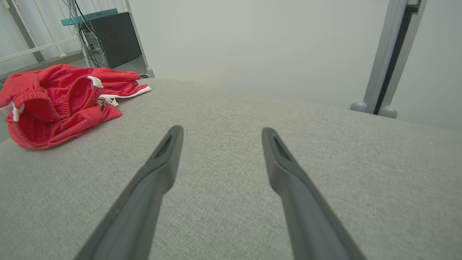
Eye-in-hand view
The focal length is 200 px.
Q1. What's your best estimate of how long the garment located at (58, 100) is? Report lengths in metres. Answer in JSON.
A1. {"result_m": 0.243}

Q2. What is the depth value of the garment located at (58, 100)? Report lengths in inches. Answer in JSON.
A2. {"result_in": 13.0}

